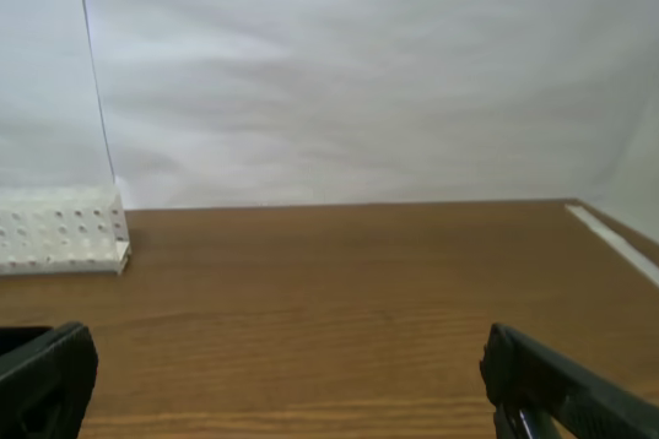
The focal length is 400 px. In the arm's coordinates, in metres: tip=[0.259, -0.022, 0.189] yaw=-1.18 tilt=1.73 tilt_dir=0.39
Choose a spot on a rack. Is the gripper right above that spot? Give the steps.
Rack: at (36, 231)
Where the gripper would land: below the image
Gap right in the image ≈ -0.302 m
Gap up in the image ≈ 0.301 m
Image right, in the arm's axes = (cos(yaw), sin(yaw)) = (cos(-1.18), sin(-1.18)) = (0.381, -0.925)
Image up, in the arm's axes = (-sin(yaw), cos(yaw)) = (0.925, 0.381)
Move = gap right × image right + gap up × image up = -0.302 × (0.381, -0.925) + 0.301 × (0.925, 0.381) = (0.163, 0.394) m
Target = tip + move = (0.259, -0.022) + (0.163, 0.394) = (0.422, 0.372) m
Distance to move = √(0.163² + 0.394²) = 0.426 m
Lined up (within 0.02 m)? 0.426 ≥ 0.02, so no
